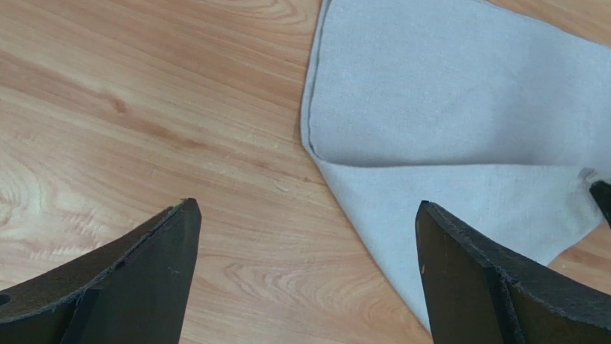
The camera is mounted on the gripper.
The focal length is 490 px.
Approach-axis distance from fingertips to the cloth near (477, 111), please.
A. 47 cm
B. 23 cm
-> B. 23 cm
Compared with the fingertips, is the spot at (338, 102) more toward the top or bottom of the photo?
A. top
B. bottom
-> A. top
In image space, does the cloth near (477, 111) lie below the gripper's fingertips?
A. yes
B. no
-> B. no
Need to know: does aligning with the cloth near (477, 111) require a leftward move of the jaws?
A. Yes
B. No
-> B. No
